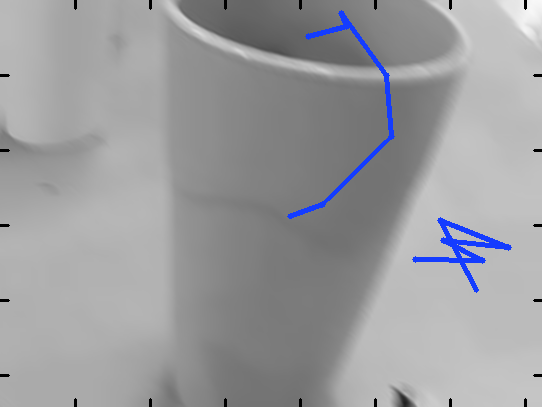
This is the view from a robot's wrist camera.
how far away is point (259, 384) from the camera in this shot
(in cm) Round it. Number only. 23
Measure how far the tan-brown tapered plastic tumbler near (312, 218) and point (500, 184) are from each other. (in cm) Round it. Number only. 30
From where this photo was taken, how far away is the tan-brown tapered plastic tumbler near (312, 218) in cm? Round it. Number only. 18
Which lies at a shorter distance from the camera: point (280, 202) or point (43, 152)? point (280, 202)
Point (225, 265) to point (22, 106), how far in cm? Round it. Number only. 24
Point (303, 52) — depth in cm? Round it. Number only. 23
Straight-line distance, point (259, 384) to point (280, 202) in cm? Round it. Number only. 8
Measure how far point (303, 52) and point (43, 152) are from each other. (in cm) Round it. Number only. 22
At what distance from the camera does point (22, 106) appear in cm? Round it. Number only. 38
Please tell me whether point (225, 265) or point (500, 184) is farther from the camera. point (500, 184)
